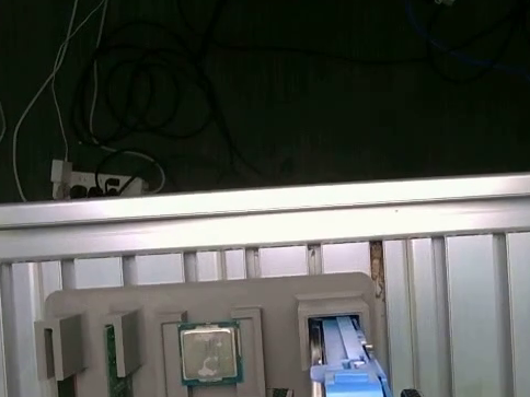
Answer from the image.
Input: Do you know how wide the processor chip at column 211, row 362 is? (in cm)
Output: 3.5
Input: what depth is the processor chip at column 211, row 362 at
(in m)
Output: 0.257
